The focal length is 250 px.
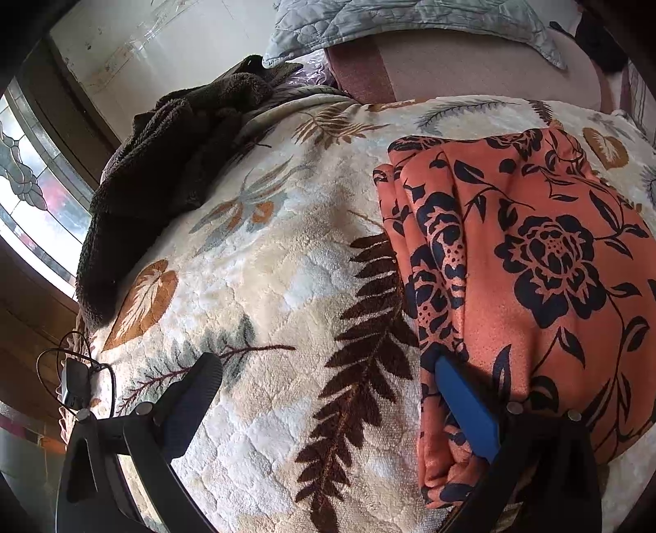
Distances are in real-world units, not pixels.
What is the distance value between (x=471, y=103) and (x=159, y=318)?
0.548 m

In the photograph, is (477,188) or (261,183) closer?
(477,188)

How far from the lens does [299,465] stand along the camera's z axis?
0.112 m

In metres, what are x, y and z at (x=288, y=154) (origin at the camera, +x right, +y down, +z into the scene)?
(-0.052, -0.172, 0.305)

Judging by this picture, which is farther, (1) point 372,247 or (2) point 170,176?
(2) point 170,176

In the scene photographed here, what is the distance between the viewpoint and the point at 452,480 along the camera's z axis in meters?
0.075

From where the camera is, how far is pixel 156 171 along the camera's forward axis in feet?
0.942

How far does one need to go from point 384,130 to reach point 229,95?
0.320 meters

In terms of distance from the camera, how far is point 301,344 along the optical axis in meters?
0.153

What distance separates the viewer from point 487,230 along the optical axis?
4.22 inches

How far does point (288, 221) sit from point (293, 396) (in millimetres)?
131

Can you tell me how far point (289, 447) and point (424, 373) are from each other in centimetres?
8.5

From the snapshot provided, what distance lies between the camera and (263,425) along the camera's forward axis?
0.131 metres

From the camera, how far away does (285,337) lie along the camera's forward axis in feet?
0.521

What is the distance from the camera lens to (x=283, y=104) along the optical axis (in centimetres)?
37.1

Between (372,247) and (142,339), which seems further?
(142,339)

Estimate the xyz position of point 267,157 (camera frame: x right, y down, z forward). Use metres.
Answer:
(-0.085, -0.180, 0.325)

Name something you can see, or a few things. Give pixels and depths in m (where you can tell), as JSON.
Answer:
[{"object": "cable", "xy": [112, 389]}, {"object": "dark brown fleece", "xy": [163, 172], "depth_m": 0.298}, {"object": "cream leaf-patterned blanket", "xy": [262, 287], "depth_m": 0.182}, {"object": "window", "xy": [32, 197]}]
